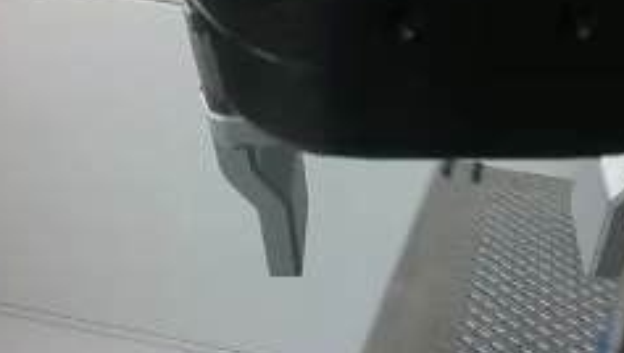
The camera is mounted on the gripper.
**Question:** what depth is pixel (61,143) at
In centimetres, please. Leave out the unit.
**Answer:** 151.4

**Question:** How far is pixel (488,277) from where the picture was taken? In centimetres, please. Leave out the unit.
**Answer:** 60.0

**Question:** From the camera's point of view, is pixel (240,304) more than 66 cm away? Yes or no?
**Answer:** yes

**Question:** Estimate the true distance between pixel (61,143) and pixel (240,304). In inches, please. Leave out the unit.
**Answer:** 17.4

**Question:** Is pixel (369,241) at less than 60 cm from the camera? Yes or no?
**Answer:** no

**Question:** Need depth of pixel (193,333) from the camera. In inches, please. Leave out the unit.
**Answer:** 63.4

